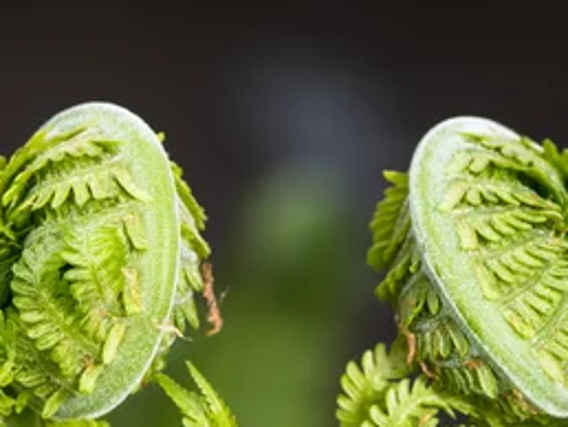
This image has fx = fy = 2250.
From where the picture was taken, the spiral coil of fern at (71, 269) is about 0.27m away.
